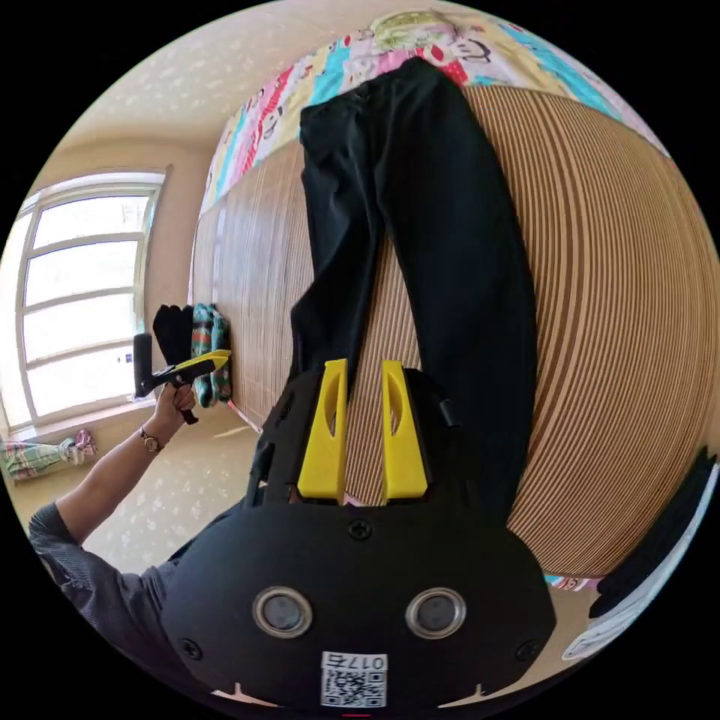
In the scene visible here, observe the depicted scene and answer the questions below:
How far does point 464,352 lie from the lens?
0.22 metres

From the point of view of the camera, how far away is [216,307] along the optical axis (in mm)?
598

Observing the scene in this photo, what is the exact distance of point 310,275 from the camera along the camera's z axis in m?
0.34

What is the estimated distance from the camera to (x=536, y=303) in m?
0.17

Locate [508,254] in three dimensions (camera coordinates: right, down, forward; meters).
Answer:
(0.163, -0.121, 0.172)

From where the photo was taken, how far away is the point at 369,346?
30.8 centimetres

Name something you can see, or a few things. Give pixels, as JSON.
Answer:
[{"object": "pants", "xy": [435, 247]}, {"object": "window", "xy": [75, 301]}]

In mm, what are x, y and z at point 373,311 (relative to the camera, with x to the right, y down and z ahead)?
(24, -80, 297)

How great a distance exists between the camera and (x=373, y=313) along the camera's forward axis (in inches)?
11.69

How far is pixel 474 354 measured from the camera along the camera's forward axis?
21.4 centimetres

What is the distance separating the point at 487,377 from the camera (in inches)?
8.21
